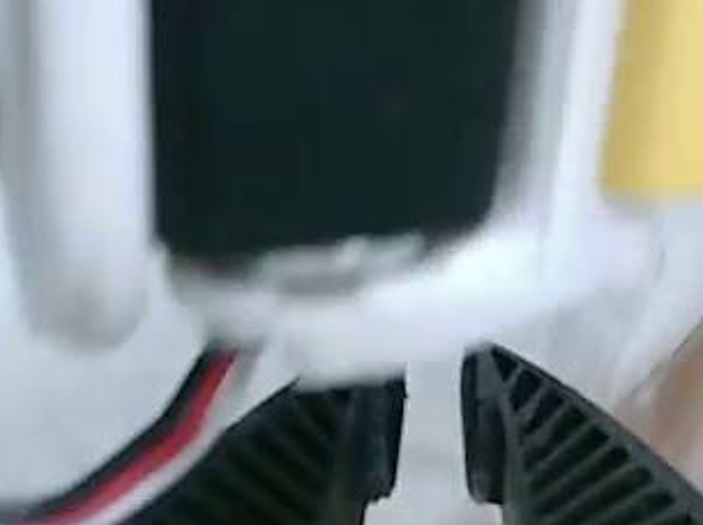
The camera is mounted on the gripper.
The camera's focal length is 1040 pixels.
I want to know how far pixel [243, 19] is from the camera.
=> 6.5 cm.
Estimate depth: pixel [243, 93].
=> 6.7 cm.
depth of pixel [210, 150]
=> 6.8 cm.
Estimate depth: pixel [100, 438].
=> 34.9 cm.
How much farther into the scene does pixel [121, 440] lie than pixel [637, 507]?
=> 24.5 cm.
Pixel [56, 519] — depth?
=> 32.4 cm.
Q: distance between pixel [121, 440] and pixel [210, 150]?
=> 29.3 cm.
